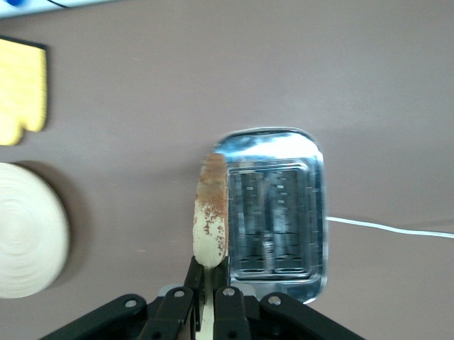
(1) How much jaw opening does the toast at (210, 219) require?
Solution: 1.9 cm
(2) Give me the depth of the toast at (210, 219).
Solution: 14.9 cm
